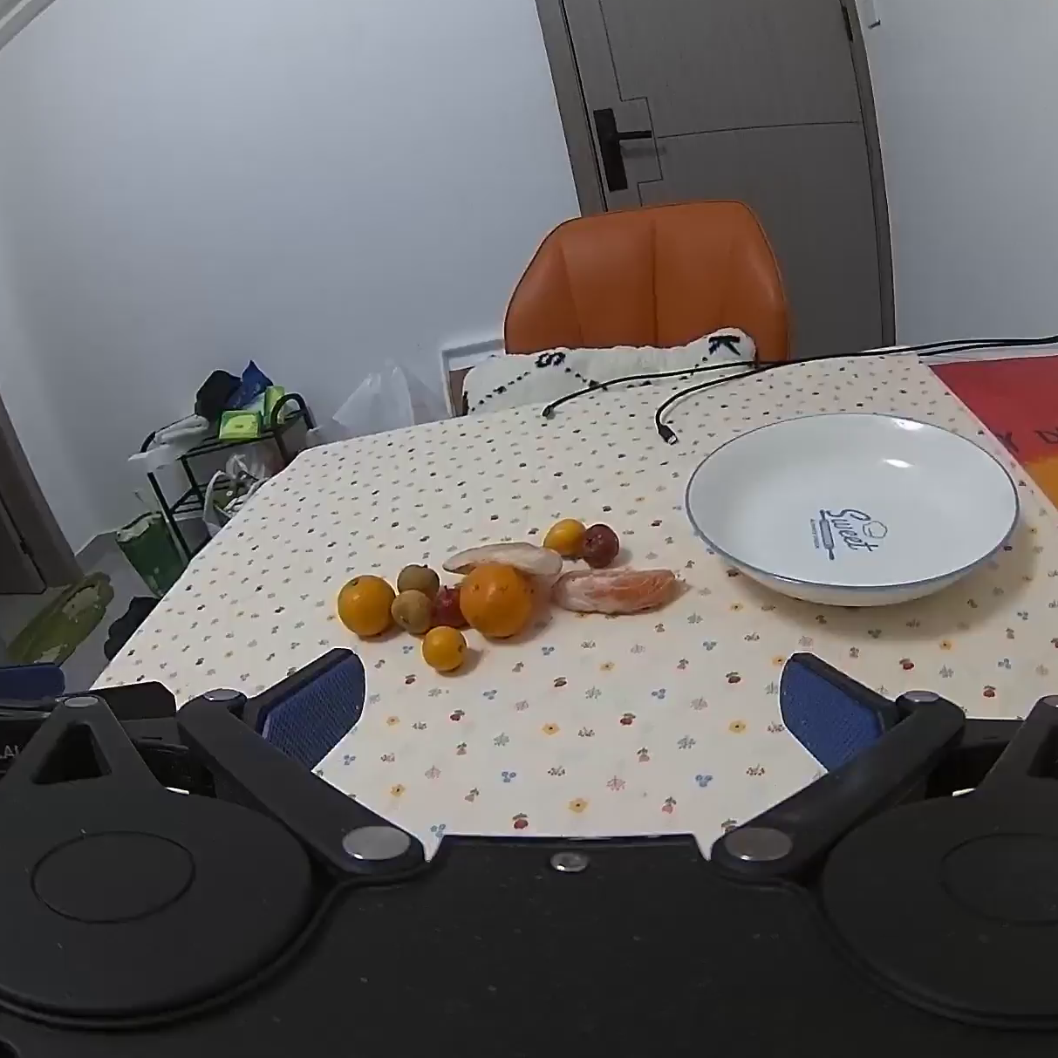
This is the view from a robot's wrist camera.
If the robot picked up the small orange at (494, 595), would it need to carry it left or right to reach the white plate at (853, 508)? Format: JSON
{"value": "right"}

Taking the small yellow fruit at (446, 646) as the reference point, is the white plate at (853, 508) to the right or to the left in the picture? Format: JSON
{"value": "right"}

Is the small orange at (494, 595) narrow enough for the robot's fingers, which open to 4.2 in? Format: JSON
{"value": true}

